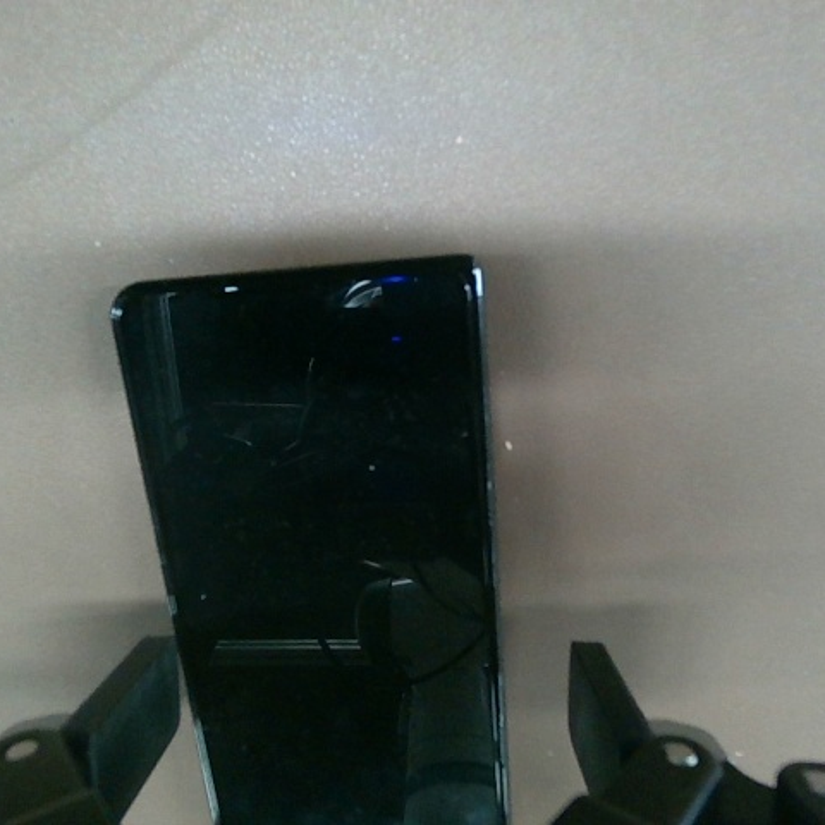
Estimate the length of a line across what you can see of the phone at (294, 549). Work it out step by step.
Real span ≈ 6.8 cm
Edges: (160, 556), (491, 539)
Apparent span = √((491 - 160)² + (556 - 539)²) = 331 px
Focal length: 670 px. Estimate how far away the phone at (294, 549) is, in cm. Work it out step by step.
Distance = focal length × real span / apparent span = 670 × 6.8 / 331 = 13.8 cm
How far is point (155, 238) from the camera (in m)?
0.13
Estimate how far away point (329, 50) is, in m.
0.12
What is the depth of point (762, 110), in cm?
12.7
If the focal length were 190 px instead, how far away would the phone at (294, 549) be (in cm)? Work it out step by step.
Distance = focal length × real span / apparent span = 190 × 6.8 / 331 = 3.9 cm
